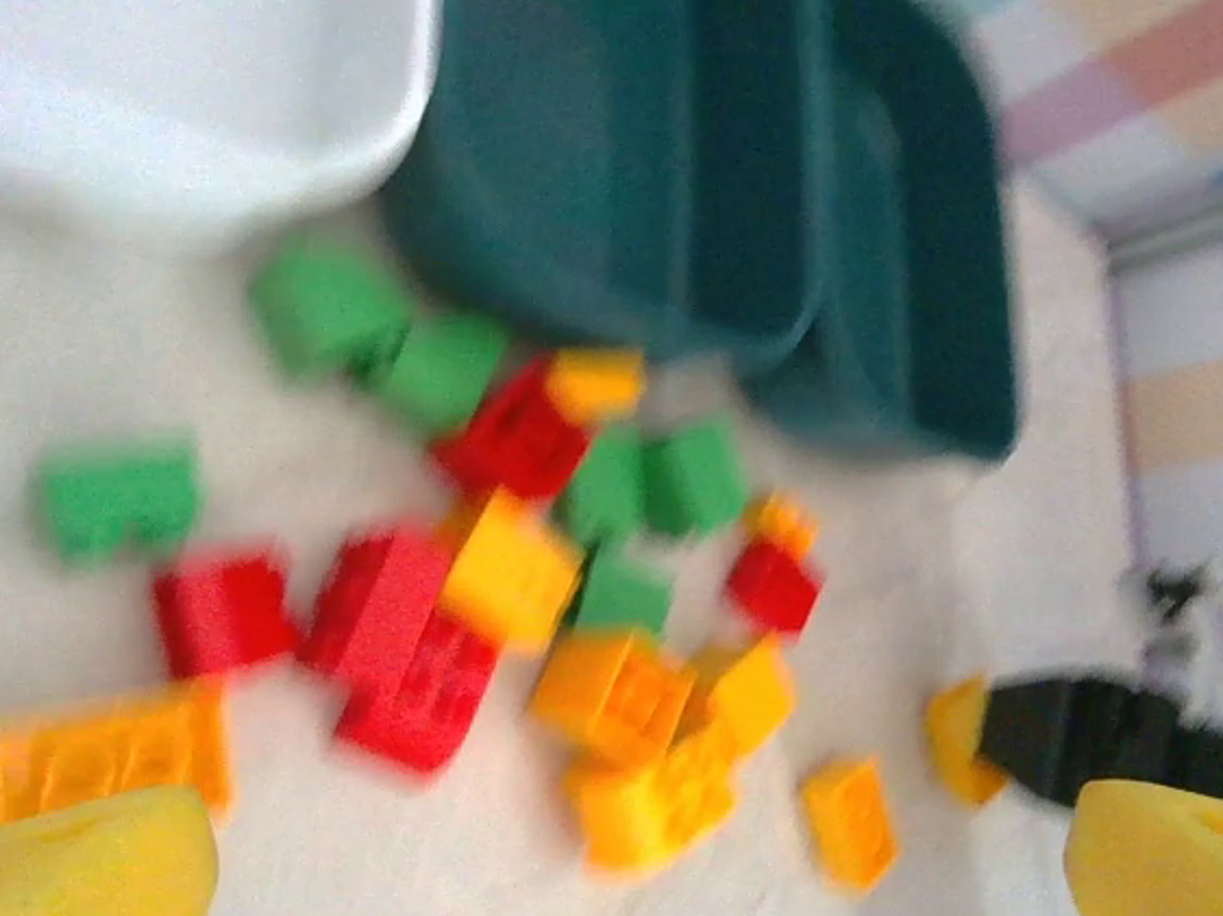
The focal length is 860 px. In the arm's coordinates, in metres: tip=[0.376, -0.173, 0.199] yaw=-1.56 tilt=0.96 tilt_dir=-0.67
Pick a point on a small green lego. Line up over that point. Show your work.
Small green lego: at (109, 494)
Going straight down, the gripper lands at: (204, 770)
Error right in the picture ~ -0.030 m
Error up in the picture ~ 0.061 m
Picture right, in the arm's axes = (cos(yaw), sin(yaw)) = (cos(-1.56), sin(-1.56)) = (0.011, -1.000)
Picture up, in the arm's axes = (-sin(yaw), cos(yaw)) = (1.000, 0.011)
Move = error right * picture right + error up * picture up = -0.030 * (0.011, -1.000) + 0.061 * (1.000, 0.011) = (0.061, 0.031) m
Goal = tip + move = (0.376, -0.173) + (0.061, 0.031) = (0.437, -0.142) m
Distance to move = sqrt(0.061**2 + 0.031**2) = 0.068 m
Lined up before the move (within 0.02 m)? 0.068 >= 0.02, so no
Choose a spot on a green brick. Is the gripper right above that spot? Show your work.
Green brick: at (695, 481)
Going straight down, the gripper lands at: (204, 770)
Error right in the picture ~ 0.156 m
Error up in the picture ~ 0.096 m
Picture right, in the arm's axes = (cos(yaw), sin(yaw)) = (cos(-1.56), sin(-1.56)) = (0.011, -1.000)
Picture up, in the arm's axes = (-sin(yaw), cos(yaw)) = (1.000, 0.011)
Move = error right * picture right + error up * picture up = 0.156 * (0.011, -1.000) + 0.096 * (1.000, 0.011) = (0.098, -0.155) m
Goal = tip + move = (0.376, -0.173) + (0.098, -0.155) = (0.474, -0.328) m
Distance to move = sqrt(0.098**2 + (-0.155)**2) = 0.183 m
Lined up (within 0.02 m)? 0.183 >= 0.02, so no
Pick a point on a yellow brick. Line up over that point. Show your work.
Yellow brick: at (510, 582)
Going straight down, the gripper lands at: (204, 770)
Error right in the picture ~ 0.078 m
Error up in the picture ~ 0.052 m
Picture right, in the arm's axes = (cos(yaw), sin(yaw)) = (cos(-1.56), sin(-1.56)) = (0.011, -1.000)
Picture up, in the arm's axes = (-sin(yaw), cos(yaw)) = (1.000, 0.011)
Move = error right * picture right + error up * picture up = 0.078 * (0.011, -1.000) + 0.052 * (1.000, 0.011) = (0.053, -0.077) m
Goal = tip + move = (0.376, -0.173) + (0.053, -0.077) = (0.429, -0.250) m
Distance to move = sqrt(0.053**2 + (-0.077)**2) = 0.093 m
Lined up before the move (within 0.02 m)? 0.093 >= 0.02, so no
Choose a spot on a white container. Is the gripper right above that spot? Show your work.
White container: at (177, 114)
Going straight down, the gripper lands at: (204, 770)
Error right in the picture ~ -0.024 m
Error up in the picture ~ 0.180 m
Picture right, in the arm's axes = (cos(yaw), sin(yaw)) = (cos(-1.56), sin(-1.56)) = (0.011, -1.000)
Picture up, in the arm's axes = (-sin(yaw), cos(yaw)) = (1.000, 0.011)
Move = error right * picture right + error up * picture up = -0.024 * (0.011, -1.000) + 0.180 * (1.000, 0.011) = (0.180, 0.026) m
Goal = tip + move = (0.376, -0.173) + (0.180, 0.026) = (0.556, -0.147) m
Distance to move = sqrt(0.180**2 + 0.026**2) = 0.182 m
Lined up (within 0.02 m)? 0.182 >= 0.02, so no
